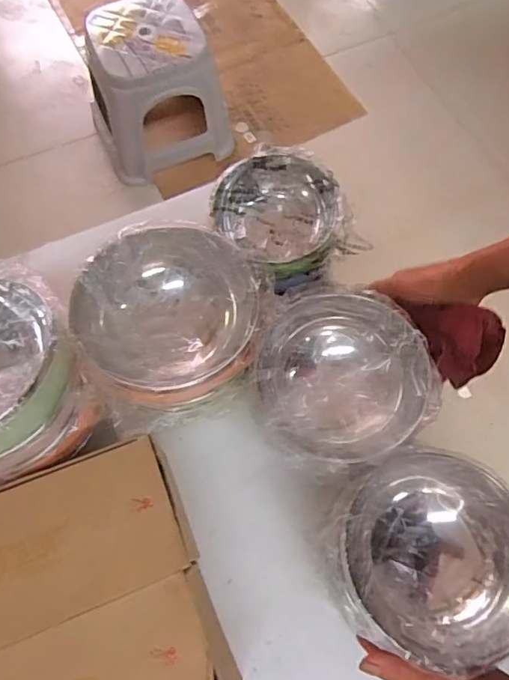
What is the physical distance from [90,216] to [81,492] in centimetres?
102.9

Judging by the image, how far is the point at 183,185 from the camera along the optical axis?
4.505 feet

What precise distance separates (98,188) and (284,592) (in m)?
1.133

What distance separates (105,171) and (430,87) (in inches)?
37.29

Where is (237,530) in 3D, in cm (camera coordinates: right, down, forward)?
(-1.9, 20.8, 53.5)

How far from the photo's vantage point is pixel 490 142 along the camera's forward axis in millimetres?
1412

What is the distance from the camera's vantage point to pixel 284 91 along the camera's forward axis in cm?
147.2

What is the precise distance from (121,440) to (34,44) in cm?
152.2

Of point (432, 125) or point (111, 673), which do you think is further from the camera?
point (432, 125)

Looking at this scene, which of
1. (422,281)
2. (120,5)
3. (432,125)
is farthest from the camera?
(432,125)

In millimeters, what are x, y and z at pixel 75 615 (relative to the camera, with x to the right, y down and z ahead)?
(-144, 221, 387)

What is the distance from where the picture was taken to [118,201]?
1.323m

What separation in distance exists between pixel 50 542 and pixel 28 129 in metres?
1.345

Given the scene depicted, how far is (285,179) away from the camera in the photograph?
0.516 meters

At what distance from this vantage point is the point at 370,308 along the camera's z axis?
1.532 feet

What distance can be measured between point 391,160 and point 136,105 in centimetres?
71.7

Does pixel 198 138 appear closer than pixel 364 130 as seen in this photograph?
Yes

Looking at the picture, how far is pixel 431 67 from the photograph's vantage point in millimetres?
1473

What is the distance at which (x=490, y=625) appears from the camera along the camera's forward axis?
0.376 meters

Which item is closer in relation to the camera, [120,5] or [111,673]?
[111,673]

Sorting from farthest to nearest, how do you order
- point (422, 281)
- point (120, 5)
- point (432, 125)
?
point (432, 125)
point (120, 5)
point (422, 281)

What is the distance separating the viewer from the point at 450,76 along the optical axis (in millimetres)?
1452

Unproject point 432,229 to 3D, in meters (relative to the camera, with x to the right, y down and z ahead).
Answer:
(0.478, -0.296, 1.367)
